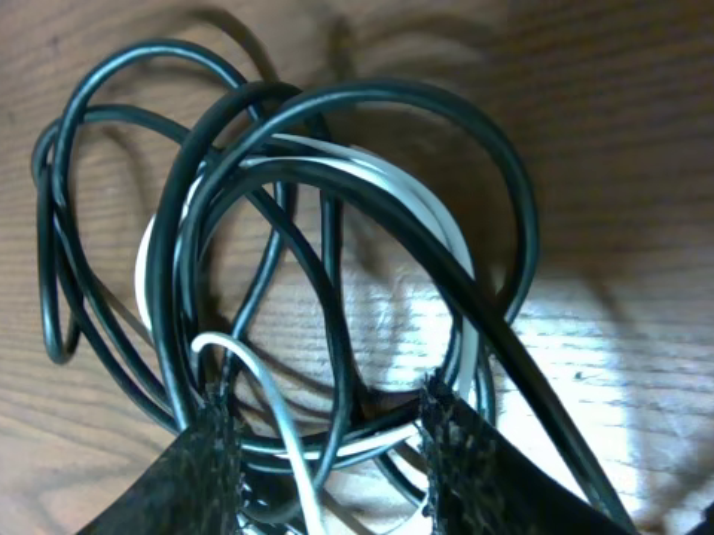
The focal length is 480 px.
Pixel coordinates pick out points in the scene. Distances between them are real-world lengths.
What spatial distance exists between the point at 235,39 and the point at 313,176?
0.051 meters

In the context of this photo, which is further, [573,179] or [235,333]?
[235,333]

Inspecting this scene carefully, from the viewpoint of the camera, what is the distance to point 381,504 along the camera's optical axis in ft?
0.498

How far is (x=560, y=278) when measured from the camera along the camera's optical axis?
116 mm

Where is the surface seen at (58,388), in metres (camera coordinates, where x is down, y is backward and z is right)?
(0.053, -0.199, -0.130)

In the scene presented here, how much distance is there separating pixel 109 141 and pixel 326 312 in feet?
0.316

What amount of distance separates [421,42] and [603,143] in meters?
0.045

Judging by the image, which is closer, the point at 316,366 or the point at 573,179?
the point at 573,179

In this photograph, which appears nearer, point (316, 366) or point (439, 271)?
point (439, 271)

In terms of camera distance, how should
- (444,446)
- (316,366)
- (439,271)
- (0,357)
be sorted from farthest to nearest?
(0,357), (316,366), (439,271), (444,446)

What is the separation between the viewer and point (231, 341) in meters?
0.138

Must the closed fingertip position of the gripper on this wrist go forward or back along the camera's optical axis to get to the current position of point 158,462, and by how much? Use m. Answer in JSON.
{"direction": "back", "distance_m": 0.023}

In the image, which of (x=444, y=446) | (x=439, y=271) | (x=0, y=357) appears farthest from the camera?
(x=0, y=357)

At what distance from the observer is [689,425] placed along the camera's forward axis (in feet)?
0.376

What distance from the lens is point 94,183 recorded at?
16.0 cm

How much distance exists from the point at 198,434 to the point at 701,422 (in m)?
0.108

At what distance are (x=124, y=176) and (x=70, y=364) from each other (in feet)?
0.298

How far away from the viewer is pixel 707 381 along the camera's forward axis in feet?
0.364

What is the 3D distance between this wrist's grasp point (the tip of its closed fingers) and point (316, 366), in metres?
0.052

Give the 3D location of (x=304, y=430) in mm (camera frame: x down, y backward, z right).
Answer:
(52, -154, -17)

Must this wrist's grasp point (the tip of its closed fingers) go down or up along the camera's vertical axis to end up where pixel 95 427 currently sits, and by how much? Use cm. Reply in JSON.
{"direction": "down", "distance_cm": 3.4}

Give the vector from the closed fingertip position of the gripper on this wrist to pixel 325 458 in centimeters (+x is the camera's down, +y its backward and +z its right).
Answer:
(1.8, -3.7, 0.0)

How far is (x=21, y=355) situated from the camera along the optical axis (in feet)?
0.666

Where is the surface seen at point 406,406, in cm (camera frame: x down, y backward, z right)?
(3.8, -13.4, 1.3)

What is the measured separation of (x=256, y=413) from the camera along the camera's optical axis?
0.158 meters

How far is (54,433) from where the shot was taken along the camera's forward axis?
0.209 meters
